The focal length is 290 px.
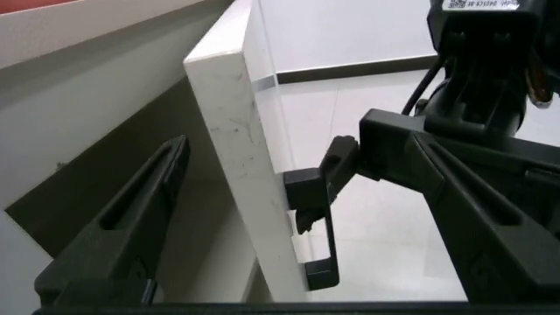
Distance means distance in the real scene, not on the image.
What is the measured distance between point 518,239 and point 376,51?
1.64m

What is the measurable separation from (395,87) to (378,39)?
283 mm

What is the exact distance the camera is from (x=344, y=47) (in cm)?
151.3

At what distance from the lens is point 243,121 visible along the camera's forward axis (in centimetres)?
10.1

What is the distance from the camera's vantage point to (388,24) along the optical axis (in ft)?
4.75

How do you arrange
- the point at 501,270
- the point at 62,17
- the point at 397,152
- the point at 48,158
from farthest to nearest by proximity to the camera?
the point at 397,152
the point at 48,158
the point at 62,17
the point at 501,270

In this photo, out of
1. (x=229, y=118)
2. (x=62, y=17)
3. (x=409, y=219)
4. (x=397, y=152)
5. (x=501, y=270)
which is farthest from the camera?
(x=409, y=219)

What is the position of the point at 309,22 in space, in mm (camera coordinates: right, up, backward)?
(157, 713, -1458)

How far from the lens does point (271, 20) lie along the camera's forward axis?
146.7 cm

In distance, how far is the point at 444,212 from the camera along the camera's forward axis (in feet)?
0.33

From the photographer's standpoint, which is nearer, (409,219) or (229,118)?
(229,118)

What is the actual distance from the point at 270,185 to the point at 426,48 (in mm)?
1708

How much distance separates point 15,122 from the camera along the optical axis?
138 mm

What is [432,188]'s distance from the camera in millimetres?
105

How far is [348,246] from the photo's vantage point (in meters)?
0.66

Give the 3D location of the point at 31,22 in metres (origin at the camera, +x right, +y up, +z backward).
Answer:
(-0.100, 0.057, -0.116)

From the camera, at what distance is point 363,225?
2.212 feet

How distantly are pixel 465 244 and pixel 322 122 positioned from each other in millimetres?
1111

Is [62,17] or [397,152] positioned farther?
[397,152]

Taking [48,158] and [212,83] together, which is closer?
[212,83]

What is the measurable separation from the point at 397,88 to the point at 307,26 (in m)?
0.55

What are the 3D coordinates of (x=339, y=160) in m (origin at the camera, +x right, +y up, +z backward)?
(0.041, 0.001, -0.191)

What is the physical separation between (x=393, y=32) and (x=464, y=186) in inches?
63.86
